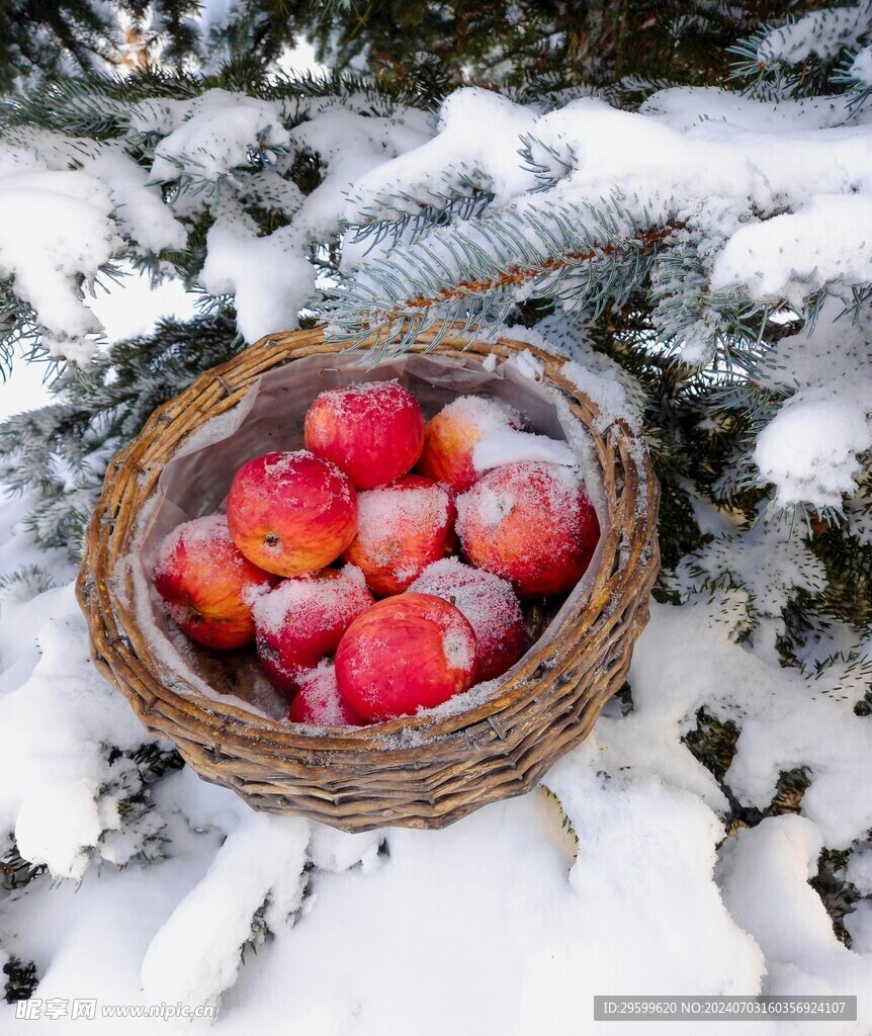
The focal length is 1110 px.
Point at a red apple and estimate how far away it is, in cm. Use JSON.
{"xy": [405, 657], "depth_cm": 55.7}
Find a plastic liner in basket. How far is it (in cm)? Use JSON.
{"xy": [285, 432], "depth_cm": 71.9}
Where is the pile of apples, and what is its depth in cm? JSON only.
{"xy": [382, 555], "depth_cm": 64.9}
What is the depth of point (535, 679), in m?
0.533
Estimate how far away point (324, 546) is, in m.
0.619
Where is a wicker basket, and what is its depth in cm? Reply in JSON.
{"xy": [404, 745], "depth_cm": 51.9}
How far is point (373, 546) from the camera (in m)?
0.648
